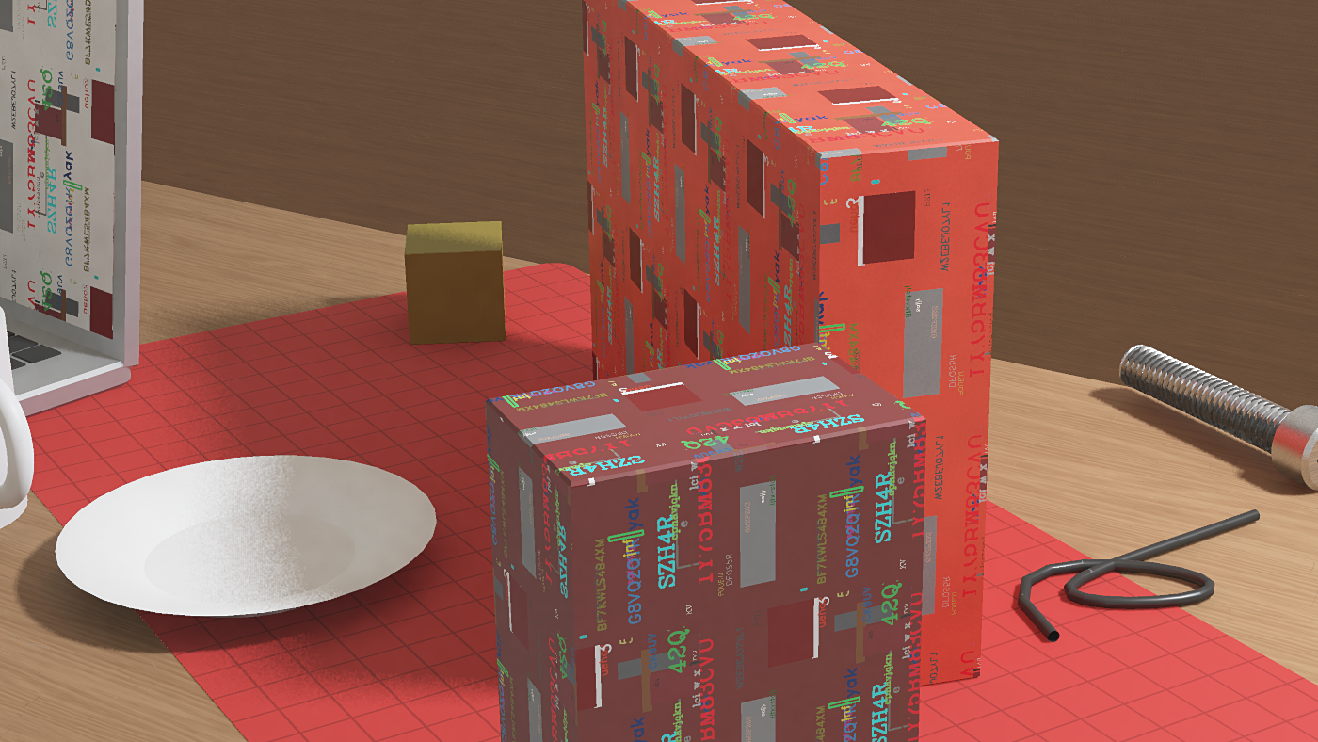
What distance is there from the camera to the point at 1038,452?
1009mm

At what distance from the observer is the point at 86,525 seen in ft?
3.026

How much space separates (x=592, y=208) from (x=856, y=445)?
47.8cm

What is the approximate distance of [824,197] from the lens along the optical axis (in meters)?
0.747

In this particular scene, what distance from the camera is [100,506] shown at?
3.075 feet

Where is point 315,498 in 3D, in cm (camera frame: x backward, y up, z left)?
(-95.6, -5.1, 13.7)

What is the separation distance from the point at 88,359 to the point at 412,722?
364 millimetres

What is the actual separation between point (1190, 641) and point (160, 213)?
70.7 cm

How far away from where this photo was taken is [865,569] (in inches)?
23.51

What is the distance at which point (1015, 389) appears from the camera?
3.530ft

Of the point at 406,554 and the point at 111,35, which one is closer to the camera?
the point at 406,554

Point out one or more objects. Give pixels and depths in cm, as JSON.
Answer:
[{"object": "block", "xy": [455, 282], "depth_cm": 113.1}, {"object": "box", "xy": [799, 238], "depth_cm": 77.1}]

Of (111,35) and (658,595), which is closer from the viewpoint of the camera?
(658,595)

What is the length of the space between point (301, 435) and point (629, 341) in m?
0.151

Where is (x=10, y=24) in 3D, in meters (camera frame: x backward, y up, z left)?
(-1.112, 0.161, 0.301)

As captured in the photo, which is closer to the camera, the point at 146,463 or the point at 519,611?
the point at 519,611

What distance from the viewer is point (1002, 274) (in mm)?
3325

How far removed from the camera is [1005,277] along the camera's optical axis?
10.870ft
